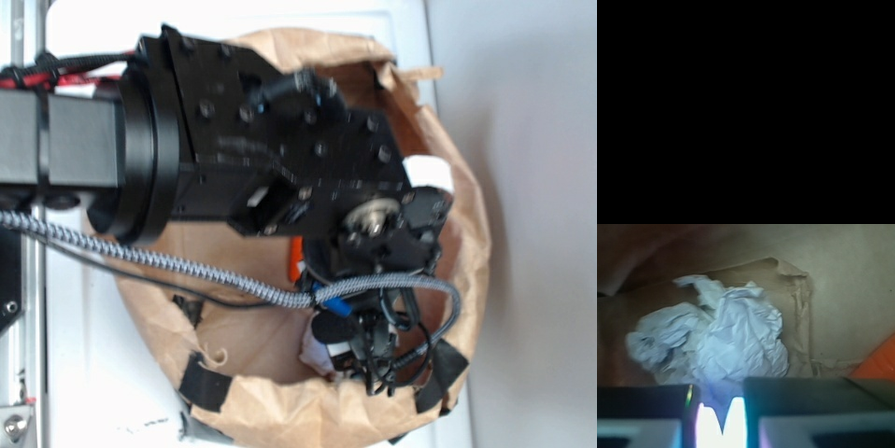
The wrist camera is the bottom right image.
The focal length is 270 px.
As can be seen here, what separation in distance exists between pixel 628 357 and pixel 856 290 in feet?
0.374

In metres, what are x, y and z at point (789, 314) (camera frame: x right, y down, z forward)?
(0.020, -0.010, 0.127)

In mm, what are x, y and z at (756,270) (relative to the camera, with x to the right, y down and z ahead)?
(5, -30, 127)

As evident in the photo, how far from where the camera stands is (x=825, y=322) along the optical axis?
5.00 inches

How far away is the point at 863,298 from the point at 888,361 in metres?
0.029

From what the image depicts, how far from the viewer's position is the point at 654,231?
0.359 ft

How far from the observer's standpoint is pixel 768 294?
0.124m

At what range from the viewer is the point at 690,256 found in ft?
0.419

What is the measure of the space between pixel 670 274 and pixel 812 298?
0.227ft

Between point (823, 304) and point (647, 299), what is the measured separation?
0.280ft

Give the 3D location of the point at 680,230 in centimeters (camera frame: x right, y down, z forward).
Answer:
(-2.9, -4.8, 11.8)

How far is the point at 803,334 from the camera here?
0.127m

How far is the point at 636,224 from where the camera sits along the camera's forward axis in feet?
0.323

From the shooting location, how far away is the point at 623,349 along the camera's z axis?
135 millimetres

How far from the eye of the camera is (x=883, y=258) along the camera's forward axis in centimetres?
11.8

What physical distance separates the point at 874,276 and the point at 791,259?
0.036m

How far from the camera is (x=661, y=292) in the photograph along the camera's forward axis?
0.133 meters

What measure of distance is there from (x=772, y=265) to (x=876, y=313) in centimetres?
4.9
